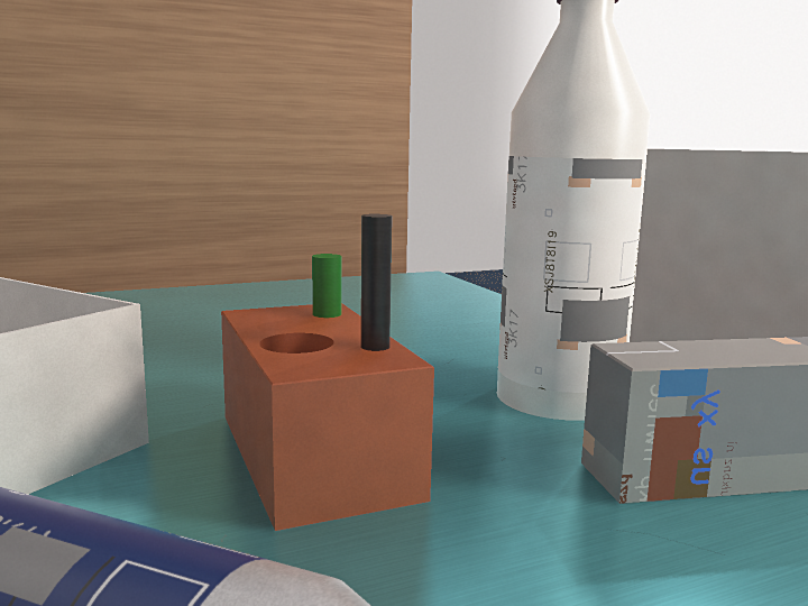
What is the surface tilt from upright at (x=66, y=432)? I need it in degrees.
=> Around 0 deg.
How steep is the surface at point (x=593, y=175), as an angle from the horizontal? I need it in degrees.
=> Around 90 deg.
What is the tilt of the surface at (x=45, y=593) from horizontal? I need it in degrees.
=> Around 31 deg.
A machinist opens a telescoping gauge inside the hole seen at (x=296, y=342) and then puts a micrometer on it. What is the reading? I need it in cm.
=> Around 3.1 cm.
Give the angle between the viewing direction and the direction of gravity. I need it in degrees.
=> Around 77 deg.
